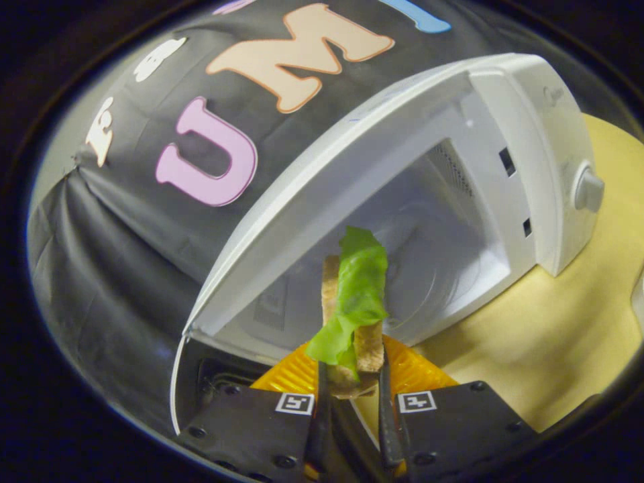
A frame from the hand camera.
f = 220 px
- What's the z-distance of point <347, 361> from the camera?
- 9.2cm or so.
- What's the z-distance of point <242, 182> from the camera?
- 53.5cm or so.
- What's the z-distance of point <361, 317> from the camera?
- 9.9cm or so.
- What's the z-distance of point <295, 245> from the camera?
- 13.2cm or so.
